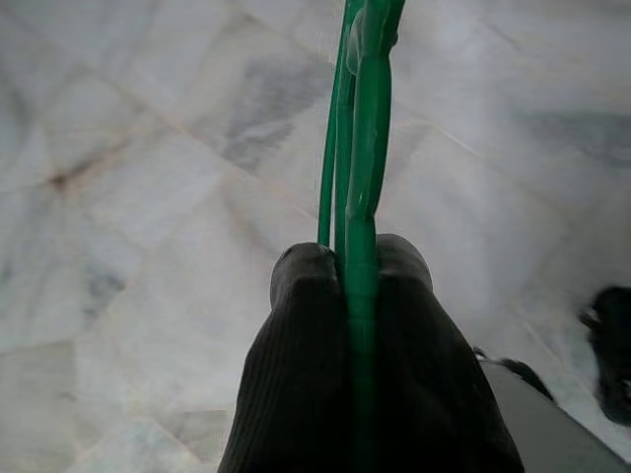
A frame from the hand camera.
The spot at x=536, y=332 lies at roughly 57.5 cm from the camera.
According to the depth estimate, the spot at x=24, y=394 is 77.2 cm from the camera.
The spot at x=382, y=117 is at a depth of 6.6 cm.
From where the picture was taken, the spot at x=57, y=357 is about 76.2 cm away.
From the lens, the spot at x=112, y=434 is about 70.7 cm away.
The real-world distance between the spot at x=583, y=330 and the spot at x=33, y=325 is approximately 97.0 cm.
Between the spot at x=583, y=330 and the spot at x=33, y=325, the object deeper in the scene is the spot at x=33, y=325.
